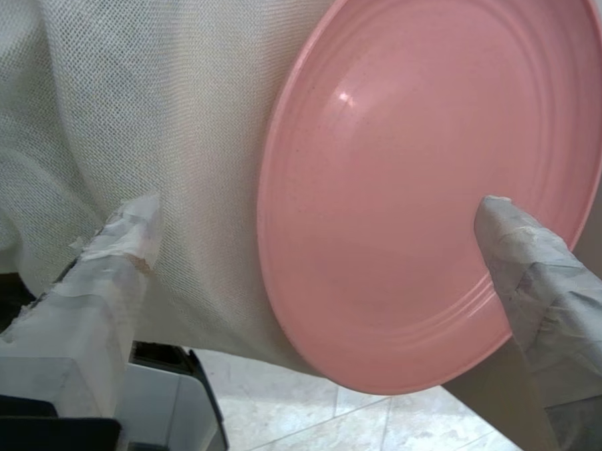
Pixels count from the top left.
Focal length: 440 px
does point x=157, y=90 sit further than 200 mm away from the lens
no
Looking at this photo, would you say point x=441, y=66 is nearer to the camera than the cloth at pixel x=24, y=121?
no
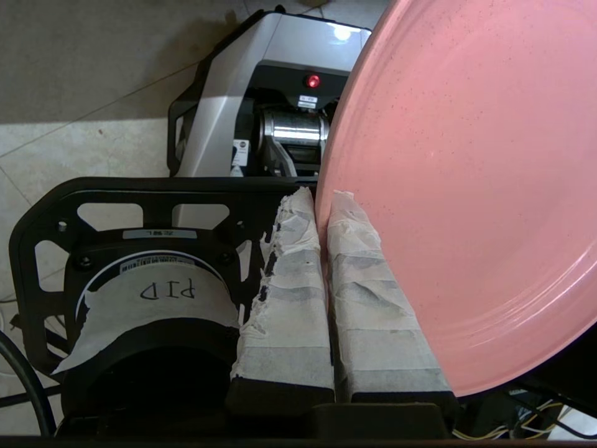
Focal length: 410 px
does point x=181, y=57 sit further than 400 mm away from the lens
yes
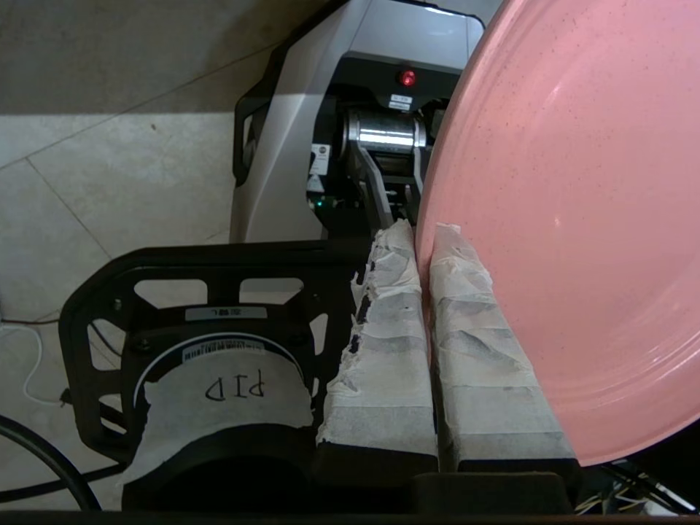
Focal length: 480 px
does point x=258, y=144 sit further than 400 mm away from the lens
yes
